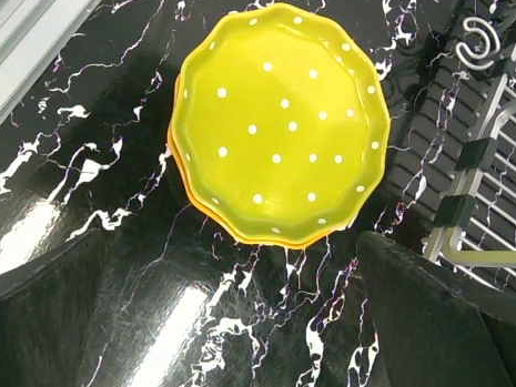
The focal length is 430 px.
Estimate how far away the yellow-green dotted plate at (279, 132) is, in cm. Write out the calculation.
Real size ~ 19.6 cm
Opposite edges: (264, 243), (294, 7)
Size in the image = sqrt((294 - 264)**2 + (243 - 7)**2) = 238 px
Depth = focal length * real size / size in the image = 430 * 19.6 / 238 = 35.4 cm
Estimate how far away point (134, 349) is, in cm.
34.1
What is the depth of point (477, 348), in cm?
7.6
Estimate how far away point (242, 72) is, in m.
0.35
